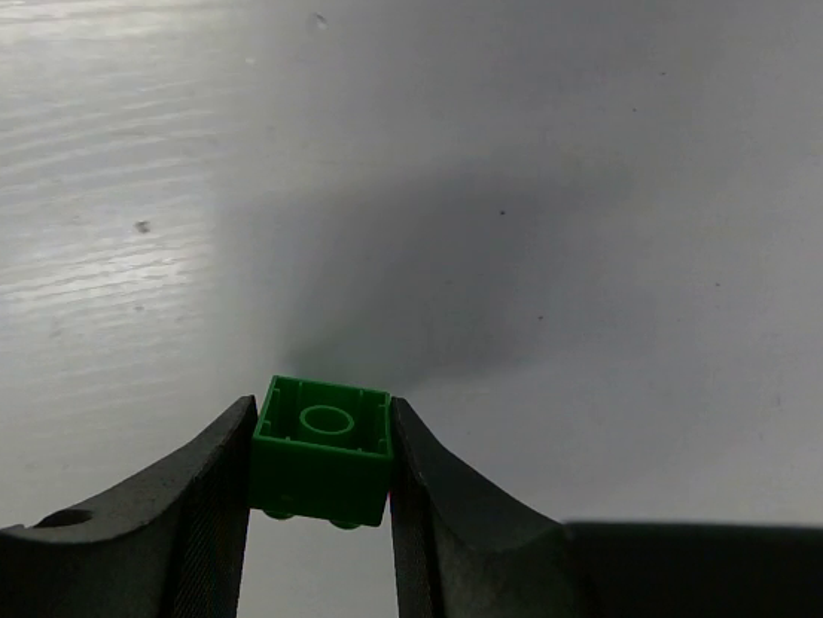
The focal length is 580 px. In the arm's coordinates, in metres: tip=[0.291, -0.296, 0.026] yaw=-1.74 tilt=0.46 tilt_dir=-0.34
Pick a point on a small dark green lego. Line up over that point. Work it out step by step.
Small dark green lego: at (322, 450)
Spot straight below the gripper: (321, 406)
Gap right in the image ≈ -0.002 m
Gap up in the image ≈ 0.010 m (as if seen from straight overhead; perspective puts the point's pixel below the landing spot)
Image right, in the arm's axes = (cos(yaw), sin(yaw)) = (cos(-1.74), sin(-1.74)) = (-0.168, -0.986)
Image up, in the arm's axes = (-sin(yaw), cos(yaw)) = (0.986, -0.168)
Move = gap right × image right + gap up × image up = -0.002 × (-0.168, -0.986) + 0.010 × (0.986, -0.168) = (0.010, 0.000) m
Goal = tip + move = (0.291, -0.296) + (0.010, 0.000) = (0.301, -0.296) m
Length of the move = √(0.010² + 0.000²) = 0.010 m
Lined up to begin with (within 0.02 m)? 0.010 < 0.02, so yes
